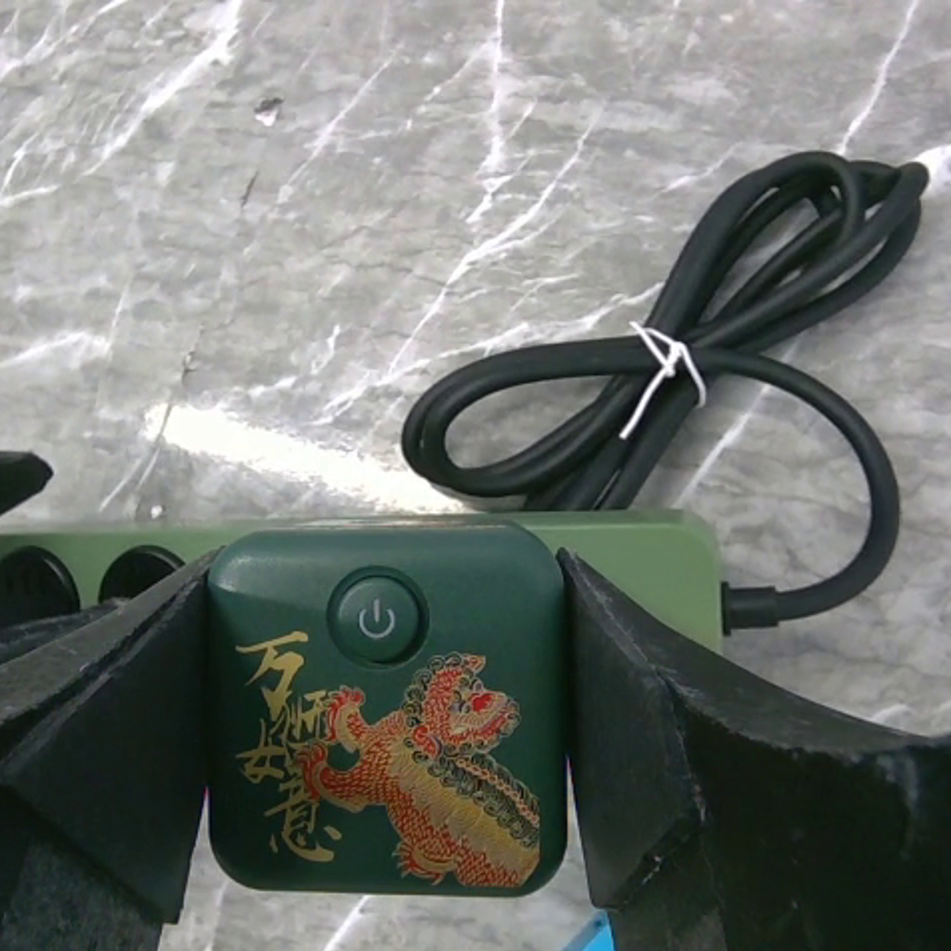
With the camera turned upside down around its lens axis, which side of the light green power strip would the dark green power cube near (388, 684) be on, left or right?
right
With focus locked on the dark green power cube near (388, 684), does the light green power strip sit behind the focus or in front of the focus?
behind the focus
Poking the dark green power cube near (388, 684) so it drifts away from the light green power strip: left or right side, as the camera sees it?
right
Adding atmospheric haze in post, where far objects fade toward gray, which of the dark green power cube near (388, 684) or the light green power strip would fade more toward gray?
the light green power strip
